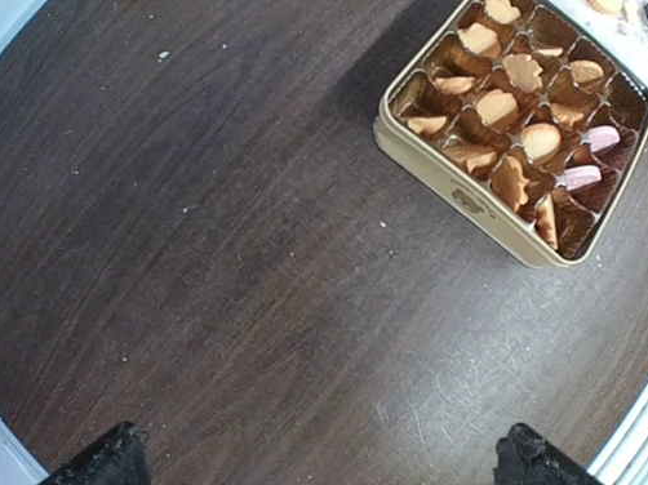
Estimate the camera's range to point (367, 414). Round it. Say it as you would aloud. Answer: Thirty-one centimetres.
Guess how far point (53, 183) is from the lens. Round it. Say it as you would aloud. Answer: Thirty-three centimetres.
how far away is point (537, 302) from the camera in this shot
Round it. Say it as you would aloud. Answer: Thirty-two centimetres.
